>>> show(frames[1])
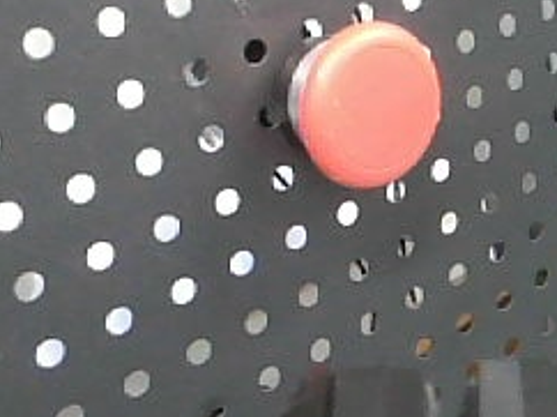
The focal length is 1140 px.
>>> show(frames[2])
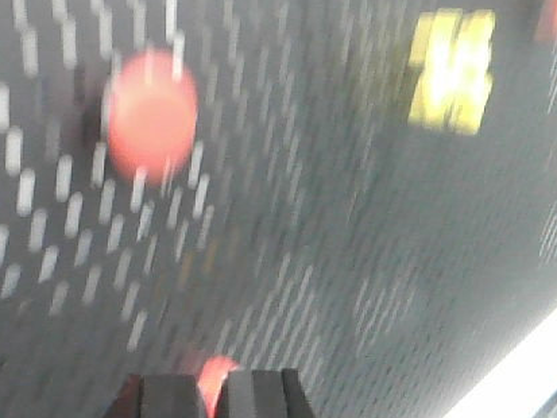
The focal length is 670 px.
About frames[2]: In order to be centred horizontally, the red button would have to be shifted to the right.
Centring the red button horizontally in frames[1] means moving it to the left.
